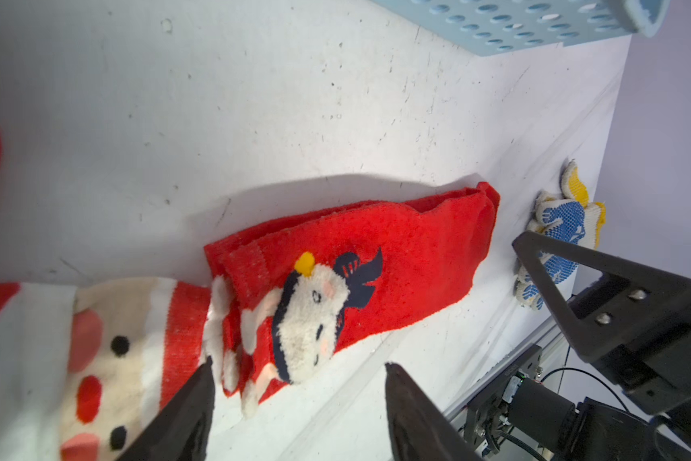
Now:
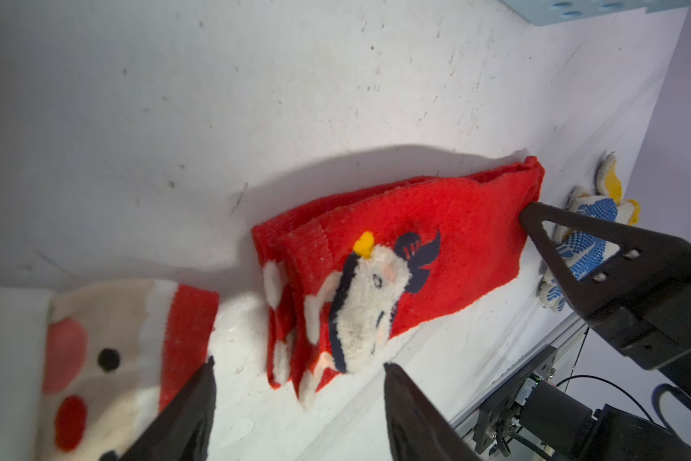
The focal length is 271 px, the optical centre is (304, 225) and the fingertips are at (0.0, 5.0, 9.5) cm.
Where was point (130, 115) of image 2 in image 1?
[134, 148]
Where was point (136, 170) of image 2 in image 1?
[139, 191]
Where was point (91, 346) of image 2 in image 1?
[106, 333]
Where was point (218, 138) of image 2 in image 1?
[205, 163]
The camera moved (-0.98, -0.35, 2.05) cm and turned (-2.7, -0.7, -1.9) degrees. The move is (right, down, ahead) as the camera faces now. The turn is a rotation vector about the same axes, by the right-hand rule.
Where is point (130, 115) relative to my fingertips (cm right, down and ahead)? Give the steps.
Same point in image 1: (134, 148)
Lens distortion: small
Corrected for the turn = (134, 148) rotated by (2.7, 0.7, 1.9) degrees = (139, 129)
Parallax in y = 129 - 115 = 14 px
Pixels from centre = 129 - 225 = -96 px
Depth = (focal length × move down - pixels from centre × move ahead) / parallax = (271 × (-0.35) - (-96) × 2.05) / 14 = (-94.85 - (-196.8)) / 14 = 101.95 / 14 = 7.3 cm
Right of the camera ≈ -4.7 cm
Down from the camera ≈ -2.8 cm
Offset = (right, down, depth) - fingertips = (-4.7, -2.8, 7.3) - (0.0, 5.0, 9.5) = (-4.7, -7.8, -2.2) cm
Between the fingers? no
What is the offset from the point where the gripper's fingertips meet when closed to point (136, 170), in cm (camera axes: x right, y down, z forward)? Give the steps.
Same point in image 1: (139, 191)
Lens distortion: small
Corrected for the turn = (139, 191) rotated by (2.7, 0.7, 1.9) degrees = (144, 173)
Parallax in x = 144 - 136 = 8 px, too small to triangulate
Estimated depth ≈ 8.0 cm
Right of the camera = (x - centre x) × depth / focal length = (136 - 304) × 8.0 / 271 = -5.0 cm
Down from the camera = (y - centre y) × depth / focal length = (170 - 225) × 8.0 / 271 = -1.6 cm
Offset = (right, down, depth) - fingertips = (-5.0, -1.6, 8.0) - (0.0, 5.0, 9.5) = (-5.0, -6.6, -1.5) cm
Between the fingers? no
